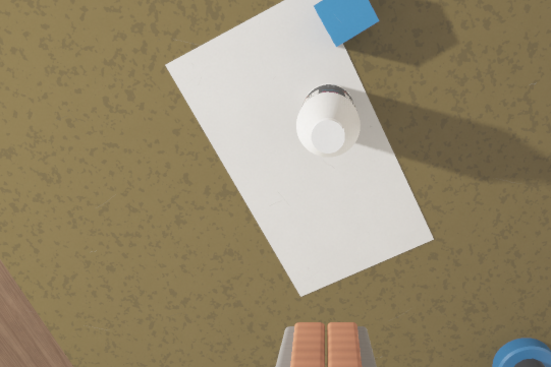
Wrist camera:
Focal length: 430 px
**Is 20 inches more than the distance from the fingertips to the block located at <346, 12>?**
yes

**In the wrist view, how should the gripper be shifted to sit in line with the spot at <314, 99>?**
0.4 inches to the left and 0.9 inches up, roughly.

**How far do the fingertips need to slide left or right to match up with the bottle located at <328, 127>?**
I'd say 0.1 inches to the right.

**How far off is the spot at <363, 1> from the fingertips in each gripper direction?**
1.6 inches to the right, 4.6 inches up and 15.5 inches forward, relative to the hand.

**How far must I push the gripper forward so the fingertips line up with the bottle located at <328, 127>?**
It's 11.1 inches.

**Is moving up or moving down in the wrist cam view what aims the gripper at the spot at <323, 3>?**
Looks like up.

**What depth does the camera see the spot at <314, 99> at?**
16.6 inches.

